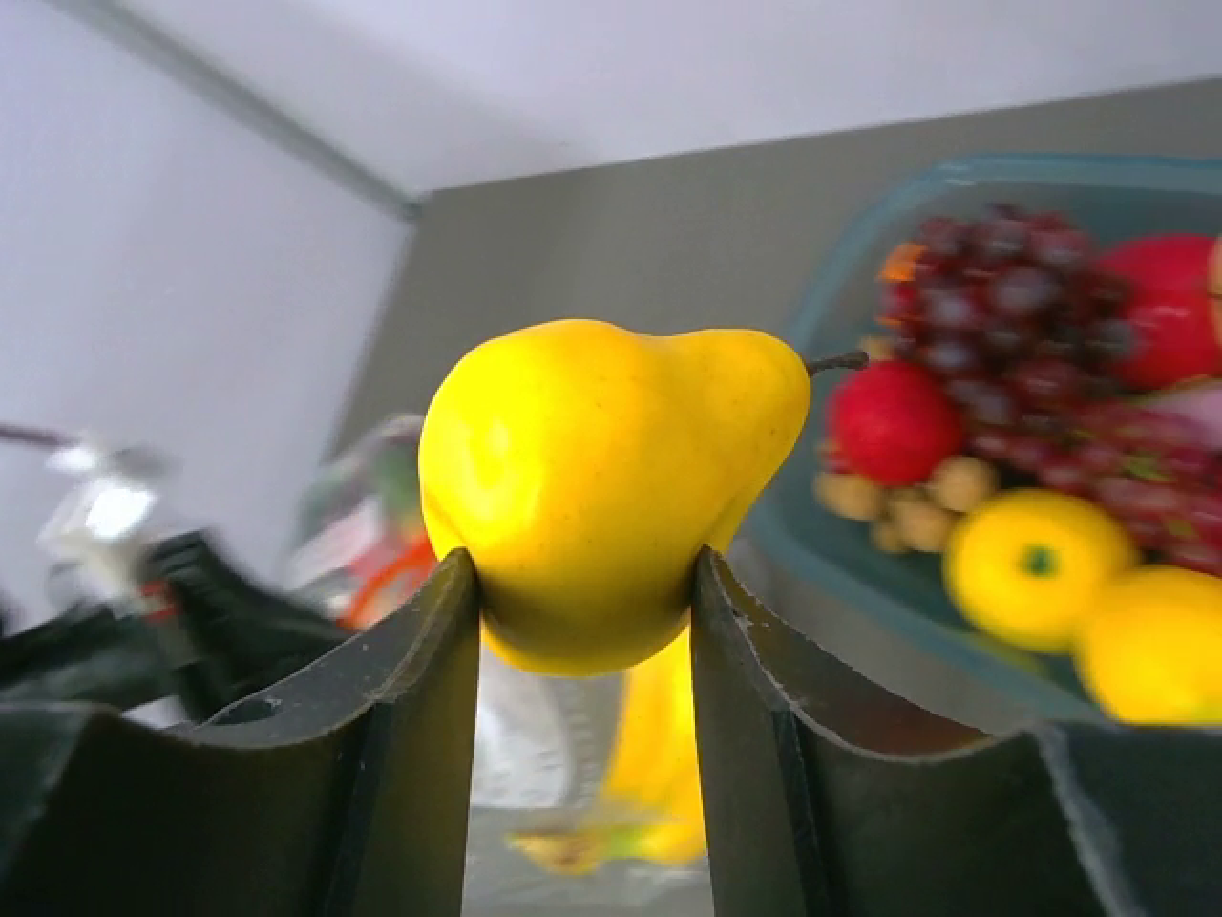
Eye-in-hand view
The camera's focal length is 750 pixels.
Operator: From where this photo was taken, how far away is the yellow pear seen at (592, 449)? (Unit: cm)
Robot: 13.0 cm
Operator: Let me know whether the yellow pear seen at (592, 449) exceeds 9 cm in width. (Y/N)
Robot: N
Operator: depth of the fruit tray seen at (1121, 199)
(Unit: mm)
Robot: 355 mm
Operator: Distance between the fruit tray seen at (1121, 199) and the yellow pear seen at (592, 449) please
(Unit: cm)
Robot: 35.8 cm
